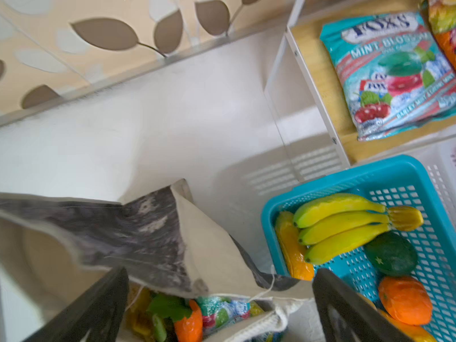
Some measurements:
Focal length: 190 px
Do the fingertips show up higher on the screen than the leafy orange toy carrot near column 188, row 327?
Yes.

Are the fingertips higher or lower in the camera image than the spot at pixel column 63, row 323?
In the camera image, the fingertips appear higher than the spot at pixel column 63, row 323.

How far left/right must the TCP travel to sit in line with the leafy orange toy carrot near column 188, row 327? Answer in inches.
I'd say 1.7 inches to the left.

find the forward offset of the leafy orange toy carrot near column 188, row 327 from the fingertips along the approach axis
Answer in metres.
Approx. 0.080 metres.

